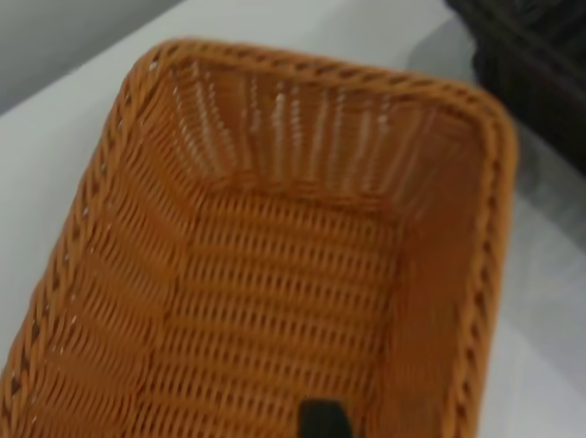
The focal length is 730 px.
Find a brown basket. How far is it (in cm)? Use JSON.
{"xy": [254, 332], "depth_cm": 39.2}
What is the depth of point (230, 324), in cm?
39.6
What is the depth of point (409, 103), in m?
0.36
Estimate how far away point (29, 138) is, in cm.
46.4
